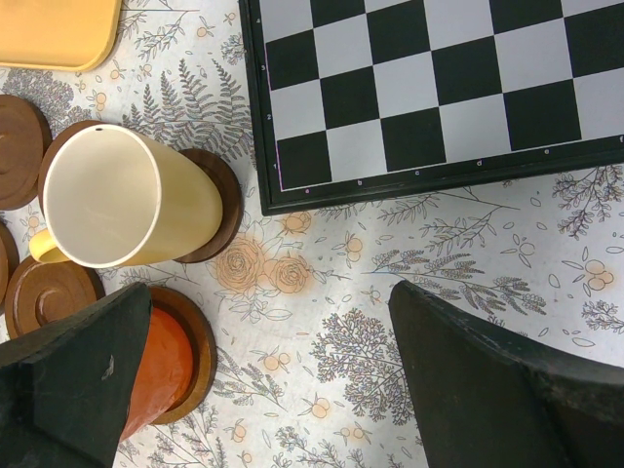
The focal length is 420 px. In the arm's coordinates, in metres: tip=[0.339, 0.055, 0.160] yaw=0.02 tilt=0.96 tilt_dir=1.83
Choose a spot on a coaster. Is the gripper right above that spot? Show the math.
Coaster: at (232, 212)
Spot straight below the gripper: (347, 274)
Offset right in the picture ~ -0.084 m
Offset up in the picture ~ 0.047 m
Picture right, in the arm's axes = (cos(yaw), sin(yaw)) = (cos(0.02), sin(0.02)) = (1.000, 0.020)
Picture up, in the arm's axes = (-sin(yaw), cos(yaw)) = (-0.020, 1.000)
Move = offset right * picture right + offset up * picture up = -0.084 * (1.000, 0.020) + 0.047 * (-0.020, 1.000) = (-0.085, 0.045) m
Target = tip + move = (0.339, 0.055) + (-0.085, 0.045) = (0.254, 0.100) m
Length of the move = sqrt((-0.085)**2 + 0.045**2) = 0.096 m
Lined up (within 0.02 m)? 0.096 >= 0.02, so no
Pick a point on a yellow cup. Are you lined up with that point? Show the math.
Yellow cup: at (118, 194)
Spot straight below the gripper: (347, 274)
Offset right in the picture ~ -0.132 m
Offset up in the picture ~ 0.054 m
Picture right, in the arm's axes = (cos(yaw), sin(yaw)) = (cos(0.02), sin(0.02)) = (1.000, 0.020)
Picture up, in the arm's axes = (-sin(yaw), cos(yaw)) = (-0.020, 1.000)
Move = offset right * picture right + offset up * picture up = -0.132 * (1.000, 0.020) + 0.054 * (-0.020, 1.000) = (-0.133, 0.051) m
Target = tip + move = (0.339, 0.055) + (-0.133, 0.051) = (0.206, 0.106) m
Length of the move = sqrt((-0.133)**2 + 0.051**2) = 0.142 m
Lined up (within 0.02 m)? 0.142 >= 0.02, so no
